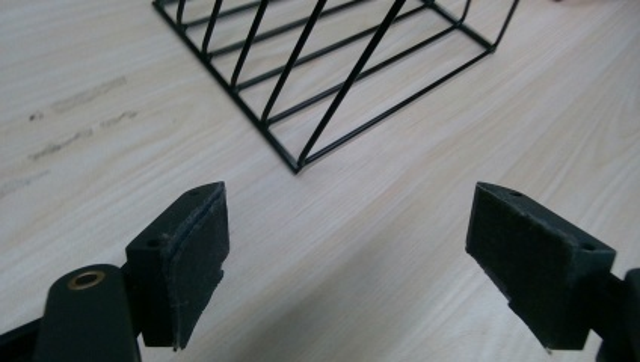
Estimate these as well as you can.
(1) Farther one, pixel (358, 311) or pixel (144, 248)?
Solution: pixel (358, 311)
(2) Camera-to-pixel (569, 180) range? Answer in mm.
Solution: 200
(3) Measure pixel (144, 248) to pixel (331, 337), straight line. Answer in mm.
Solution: 100
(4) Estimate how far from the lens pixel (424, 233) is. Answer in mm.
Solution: 169
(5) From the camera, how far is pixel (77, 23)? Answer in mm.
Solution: 204
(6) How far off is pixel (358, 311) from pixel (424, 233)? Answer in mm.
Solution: 54
